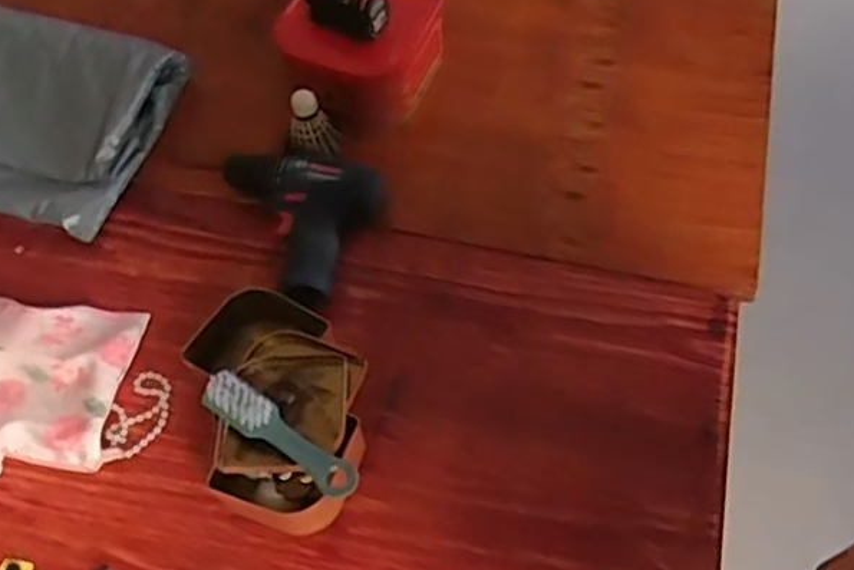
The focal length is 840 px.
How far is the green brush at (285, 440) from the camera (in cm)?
65.6
